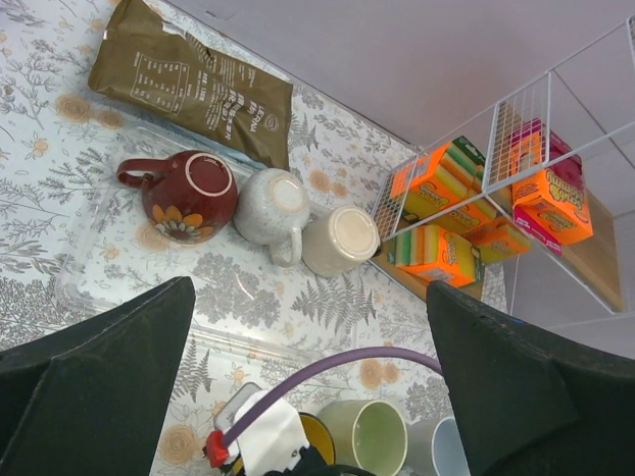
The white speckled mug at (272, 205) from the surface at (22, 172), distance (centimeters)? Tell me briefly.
27.3 centimeters
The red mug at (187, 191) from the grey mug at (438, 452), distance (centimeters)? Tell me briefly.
46.7 centimeters
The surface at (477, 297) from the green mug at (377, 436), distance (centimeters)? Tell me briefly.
38.7 centimeters
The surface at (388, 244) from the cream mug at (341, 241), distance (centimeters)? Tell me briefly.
18.0 centimeters
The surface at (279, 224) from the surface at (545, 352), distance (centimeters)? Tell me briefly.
42.6 centimeters
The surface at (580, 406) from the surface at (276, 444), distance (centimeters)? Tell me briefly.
26.5 centimeters
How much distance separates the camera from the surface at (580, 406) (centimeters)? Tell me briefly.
About 6.5 centimeters from the camera.
